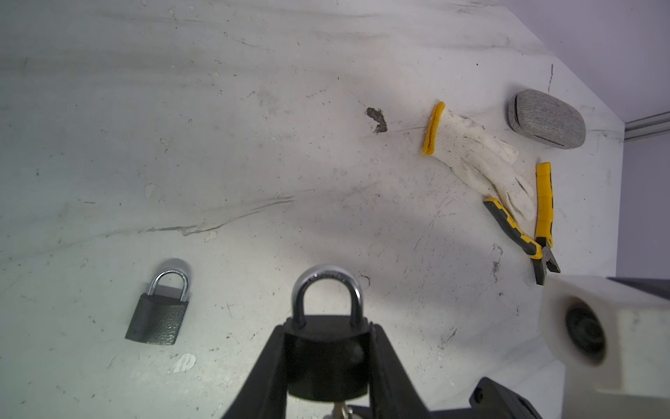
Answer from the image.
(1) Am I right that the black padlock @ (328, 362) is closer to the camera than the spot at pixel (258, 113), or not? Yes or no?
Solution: yes
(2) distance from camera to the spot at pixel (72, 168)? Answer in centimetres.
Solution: Somewhere near 16.7 centimetres.
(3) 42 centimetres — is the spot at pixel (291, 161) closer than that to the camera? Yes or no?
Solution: yes
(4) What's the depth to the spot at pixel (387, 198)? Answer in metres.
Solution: It's roughly 0.266 metres from the lens.
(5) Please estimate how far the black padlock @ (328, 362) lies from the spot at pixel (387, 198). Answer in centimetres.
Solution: I'd say 20.5 centimetres.
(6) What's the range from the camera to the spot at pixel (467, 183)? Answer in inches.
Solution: About 12.2 inches.
